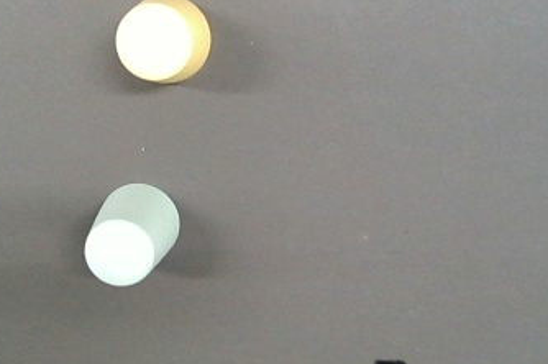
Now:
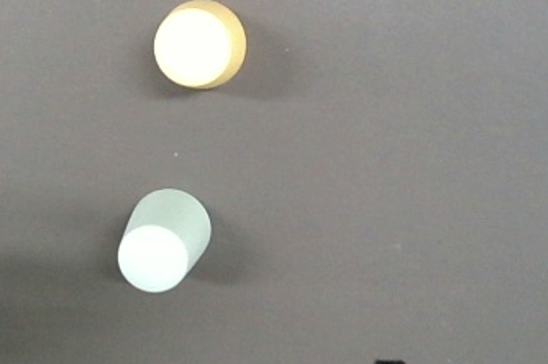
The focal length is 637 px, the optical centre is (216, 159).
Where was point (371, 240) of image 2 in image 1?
[339, 231]
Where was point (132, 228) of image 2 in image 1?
[98, 223]
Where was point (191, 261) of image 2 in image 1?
[159, 255]
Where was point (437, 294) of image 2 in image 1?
[405, 284]
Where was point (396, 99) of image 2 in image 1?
[360, 91]
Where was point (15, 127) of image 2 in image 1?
out of view
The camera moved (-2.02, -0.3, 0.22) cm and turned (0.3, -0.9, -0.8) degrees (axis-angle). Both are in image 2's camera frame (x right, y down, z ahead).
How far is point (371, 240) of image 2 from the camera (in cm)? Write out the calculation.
Same point in image 1: (339, 231)
Lens distortion: small
With the camera's turn undone = (339, 231) rotated by (-0.3, 0.9, 0.8) degrees = (348, 236)
Shift in x = 348 - 371 = -23 px
Pixels from centre = 348 - 216 = 132 px
Depth = (focal length * move right - pixels from centre * move ahead) / shift = (637 * (-2.02) - 132 * 0.22) / (-23) = (-1286.74 - 29.04) / (-23) = -1315.78 / (-23) = 57.2 cm
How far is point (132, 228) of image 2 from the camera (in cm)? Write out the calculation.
Same point in image 1: (98, 223)
Lens distortion: small
With the camera's turn undone = (98, 223) rotated by (-0.3, 0.9, 0.8) degrees = (107, 225)
Shift in x = 107 - 132 = -25 px
Pixels from centre = 107 - 216 = -109 px
Depth = (focal length * move right - pixels from centre * move ahead) / shift = (637 * (-2.02) - (-109) * 0.22) / (-25) = (-1286.74 - (-23.98)) / (-25) = -1262.76 / (-25) = 50.5 cm
